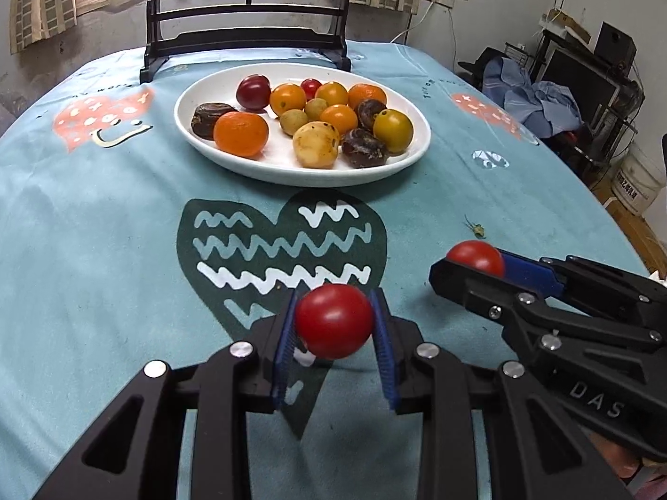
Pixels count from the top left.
> If someone wrongly assumed the orange fruit @ column 240, row 134 and the small red tomato @ column 334, row 319 were equally far from the camera, would they overestimate or underestimate how big the small red tomato @ column 334, row 319 is compared with the orange fruit @ column 240, row 134?
Overestimate.
> Does the left half of the photo contain less or more of the dark fruit @ column 209, row 113 than the right half?
More.
> If the robot must leave behind whichever item appears nearer the top of the photo, which of the dark fruit @ column 209, row 113 or the small red tomato @ column 334, row 319 does it take?
The small red tomato.
